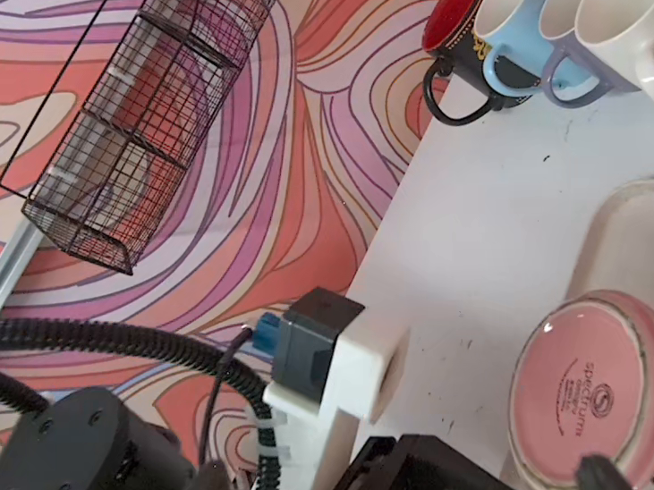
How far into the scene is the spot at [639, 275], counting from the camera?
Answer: 38.1 centimetres.
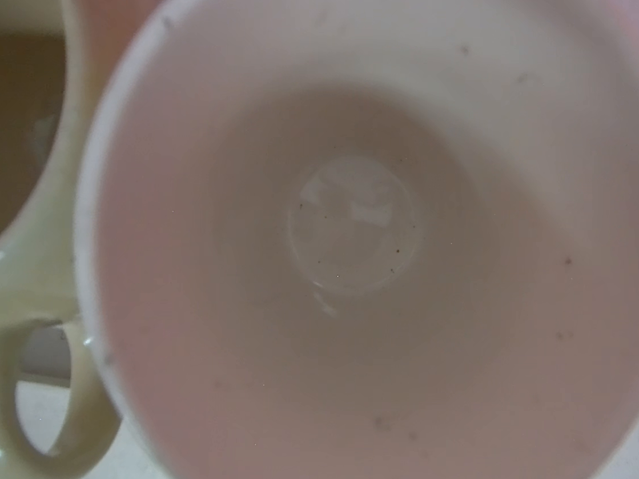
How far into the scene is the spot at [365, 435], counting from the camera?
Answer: 7.6 centimetres.
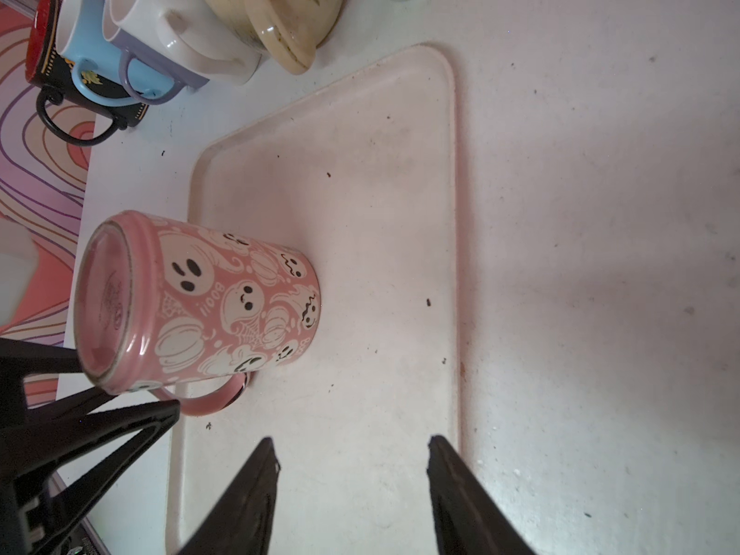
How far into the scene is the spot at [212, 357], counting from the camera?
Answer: 15.7 centimetres.
